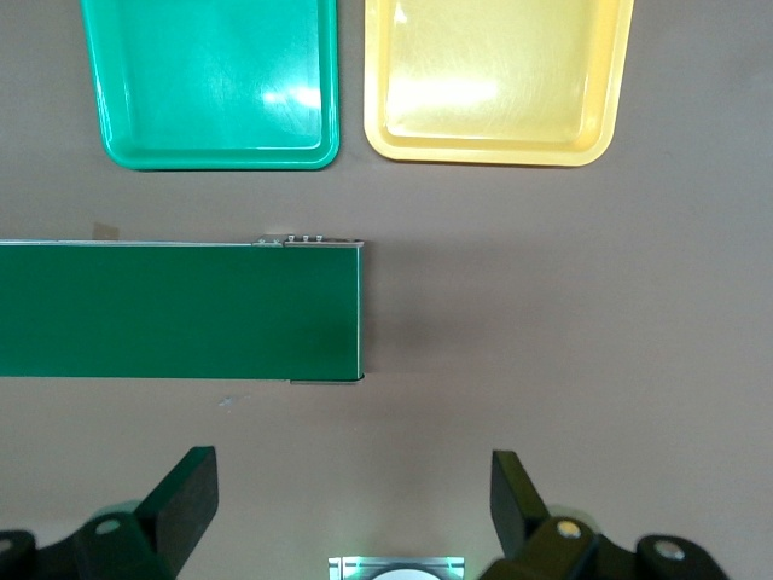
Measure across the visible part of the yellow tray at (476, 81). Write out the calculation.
Real size ≈ 26.5 cm
Edges: (365, 82), (620, 82)
Apparent size = 620 - 365 = 255 px
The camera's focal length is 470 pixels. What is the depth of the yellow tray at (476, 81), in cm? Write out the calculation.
Depth = focal length · real size / apparent size = 470 · 26.5 / 255 = 48.8 cm
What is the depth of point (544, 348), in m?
0.588
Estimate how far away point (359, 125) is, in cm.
51.5
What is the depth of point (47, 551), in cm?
10.5
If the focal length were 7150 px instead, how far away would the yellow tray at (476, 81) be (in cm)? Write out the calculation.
Depth = focal length · real size / apparent size = 7150 · 26.5 / 255 = 743.0 cm
